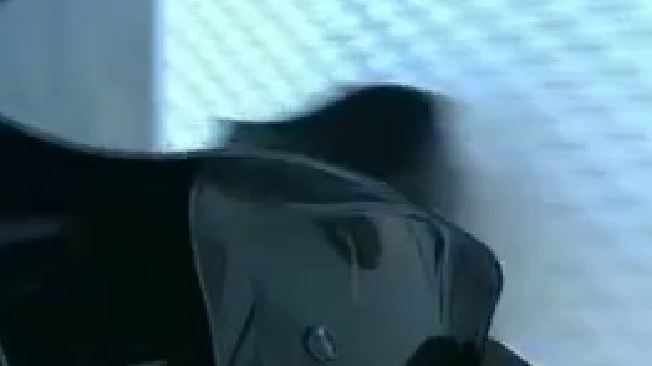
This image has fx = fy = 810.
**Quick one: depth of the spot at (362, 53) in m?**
0.259 metres

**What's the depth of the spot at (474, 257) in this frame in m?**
0.119 metres

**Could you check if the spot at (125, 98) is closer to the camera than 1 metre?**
no

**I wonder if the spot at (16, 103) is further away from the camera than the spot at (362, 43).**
yes

